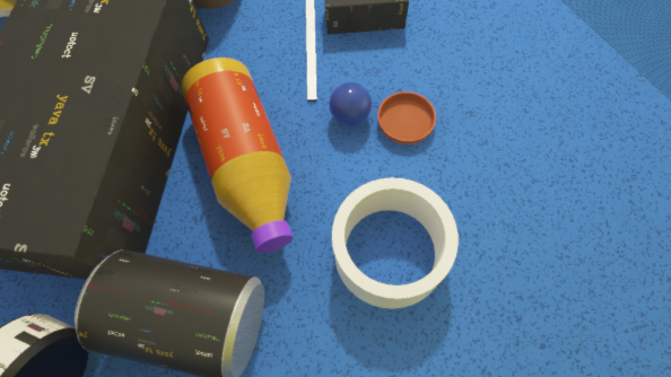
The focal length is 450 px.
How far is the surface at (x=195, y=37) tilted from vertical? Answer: 0 degrees.
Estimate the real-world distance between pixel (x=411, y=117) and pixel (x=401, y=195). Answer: 10 cm.
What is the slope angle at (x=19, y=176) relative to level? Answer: 0 degrees.
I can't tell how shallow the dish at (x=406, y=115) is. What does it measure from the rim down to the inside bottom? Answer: 1 cm.
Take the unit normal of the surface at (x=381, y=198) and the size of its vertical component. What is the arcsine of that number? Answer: 0 degrees.
